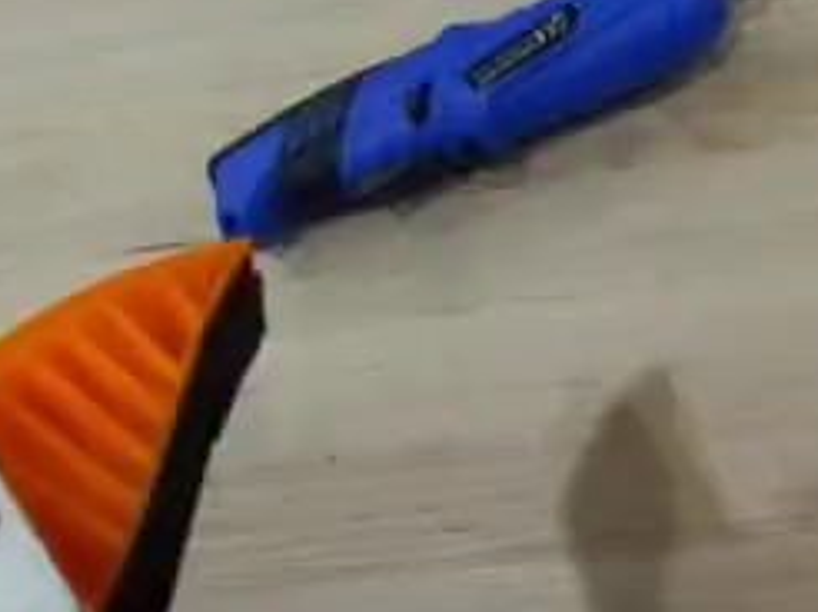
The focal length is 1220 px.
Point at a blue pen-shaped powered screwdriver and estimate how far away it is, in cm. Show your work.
Pixel: (513, 74)
Edge pixels: (471, 25), (520, 149)
Size in the image = √((520 - 471)² + (149 - 25)²) = 133 px
Actual size ≈ 4.9 cm
Distance from the camera = focal length × actual size / size in the image = 1220 × 4.9 / 133 = 44.9 cm
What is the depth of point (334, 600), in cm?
43.3
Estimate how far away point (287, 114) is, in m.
0.46
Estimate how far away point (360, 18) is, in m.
0.51
